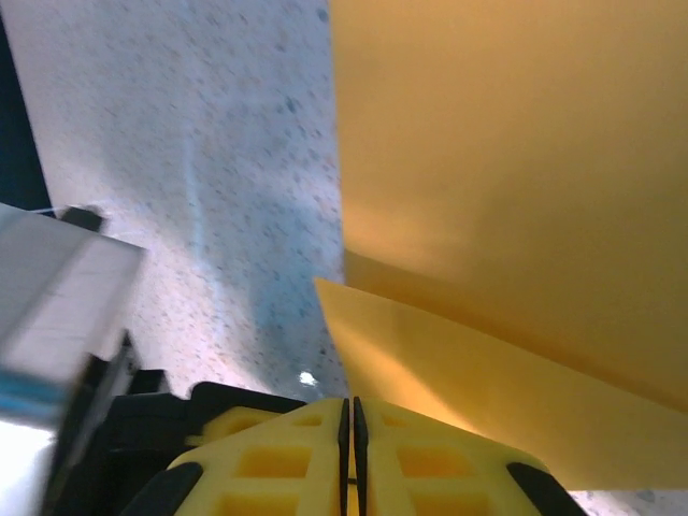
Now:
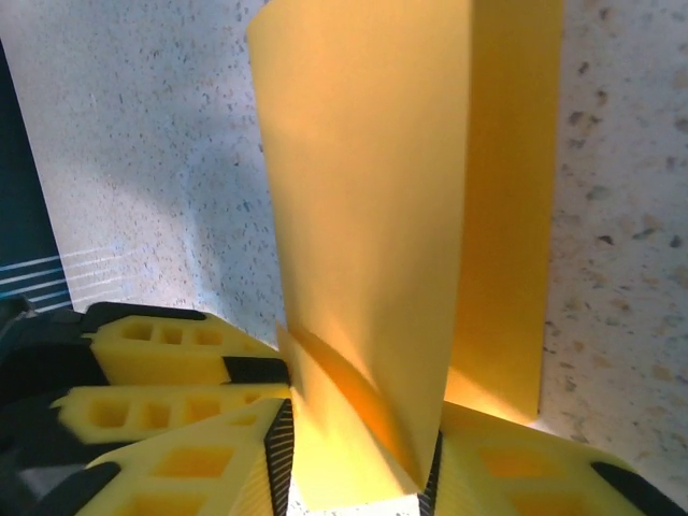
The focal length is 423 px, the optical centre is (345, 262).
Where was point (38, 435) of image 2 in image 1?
moved
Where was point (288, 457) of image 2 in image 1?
on the gripper
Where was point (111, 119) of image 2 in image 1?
[111, 26]
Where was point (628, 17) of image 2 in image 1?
out of view
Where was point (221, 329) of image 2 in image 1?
moved
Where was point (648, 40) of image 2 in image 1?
out of view
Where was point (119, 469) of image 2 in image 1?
on the gripper
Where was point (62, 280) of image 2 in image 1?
hidden
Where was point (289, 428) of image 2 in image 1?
on the gripper
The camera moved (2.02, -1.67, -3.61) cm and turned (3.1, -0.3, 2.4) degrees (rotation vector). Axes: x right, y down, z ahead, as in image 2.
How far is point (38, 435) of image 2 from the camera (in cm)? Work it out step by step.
Same point in image 1: it moved, so can't triangulate
Depth by eye ≈ 9.9 cm
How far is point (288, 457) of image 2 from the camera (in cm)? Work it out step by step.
Same point in image 1: it moves with the camera, so can't triangulate
Depth by eye ≈ 8.8 cm
